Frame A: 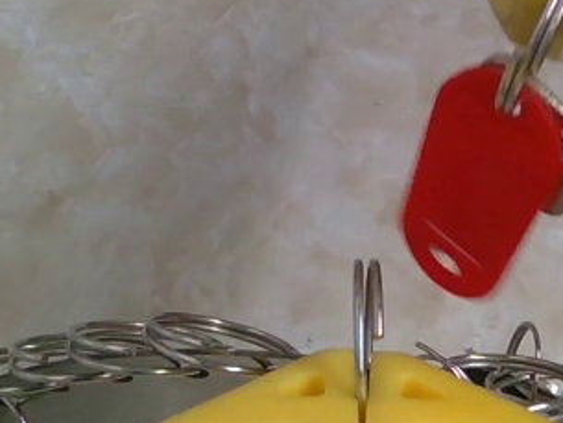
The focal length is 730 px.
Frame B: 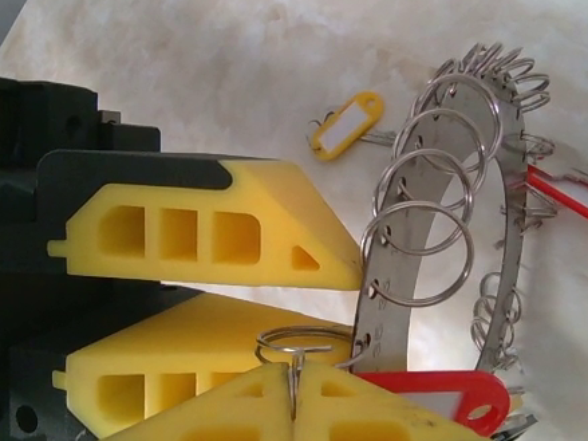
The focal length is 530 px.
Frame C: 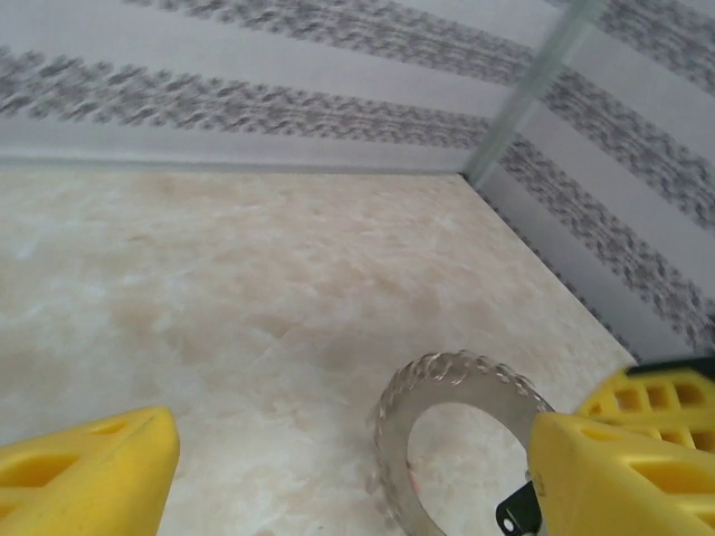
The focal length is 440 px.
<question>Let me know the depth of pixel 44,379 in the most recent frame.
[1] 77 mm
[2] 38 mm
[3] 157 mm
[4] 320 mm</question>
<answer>[4]</answer>
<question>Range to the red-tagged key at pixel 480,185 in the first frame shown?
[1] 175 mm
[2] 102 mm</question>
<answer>[2]</answer>
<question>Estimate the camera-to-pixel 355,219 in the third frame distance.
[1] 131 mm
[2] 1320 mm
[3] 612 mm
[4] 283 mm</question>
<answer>[3]</answer>
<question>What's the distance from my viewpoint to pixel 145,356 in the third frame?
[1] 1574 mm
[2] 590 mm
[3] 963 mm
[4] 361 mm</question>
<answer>[4]</answer>
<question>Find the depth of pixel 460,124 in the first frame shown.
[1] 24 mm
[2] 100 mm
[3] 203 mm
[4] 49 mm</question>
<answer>[2]</answer>
